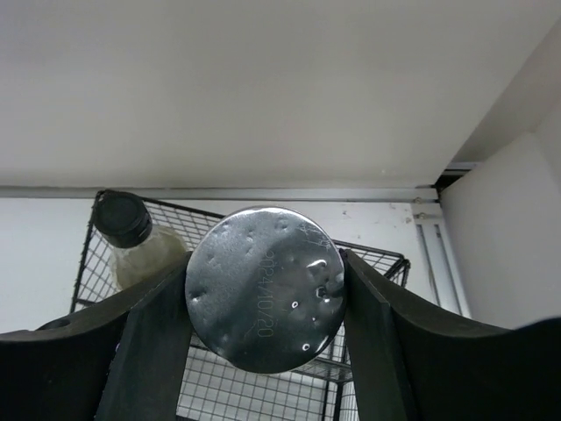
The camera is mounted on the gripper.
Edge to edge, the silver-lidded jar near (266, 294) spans 0.054 m.
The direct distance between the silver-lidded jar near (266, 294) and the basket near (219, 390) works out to 0.362 m.
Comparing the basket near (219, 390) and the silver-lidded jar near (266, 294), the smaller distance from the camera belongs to the silver-lidded jar.
